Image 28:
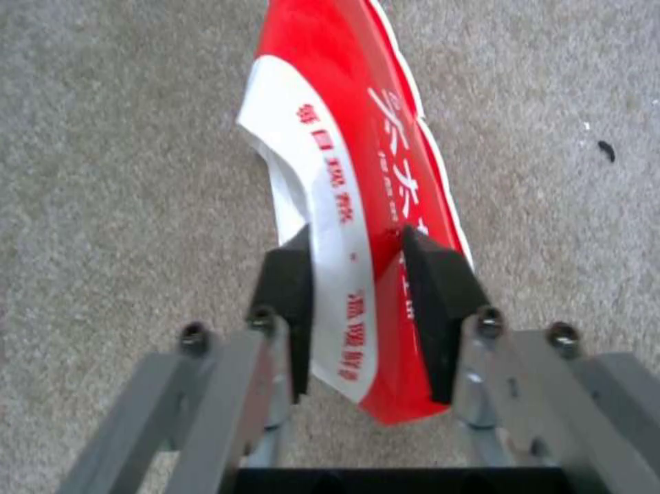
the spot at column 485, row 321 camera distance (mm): 83
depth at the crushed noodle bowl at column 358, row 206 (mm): 119
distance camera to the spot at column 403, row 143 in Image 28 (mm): 134
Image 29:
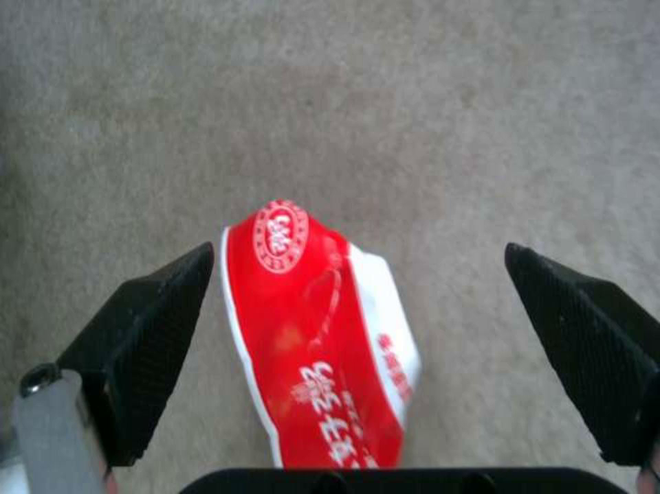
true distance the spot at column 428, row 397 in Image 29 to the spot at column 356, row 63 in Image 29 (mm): 204
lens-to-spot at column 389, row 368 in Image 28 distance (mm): 129
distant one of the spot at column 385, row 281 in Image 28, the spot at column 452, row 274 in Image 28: spot at column 385, row 281 in Image 28
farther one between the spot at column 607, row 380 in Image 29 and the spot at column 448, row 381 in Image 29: spot at column 448, row 381 in Image 29
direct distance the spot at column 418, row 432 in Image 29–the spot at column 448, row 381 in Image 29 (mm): 36
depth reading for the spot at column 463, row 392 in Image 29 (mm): 241
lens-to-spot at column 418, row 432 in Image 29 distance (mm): 227
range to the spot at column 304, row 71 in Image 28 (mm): 118
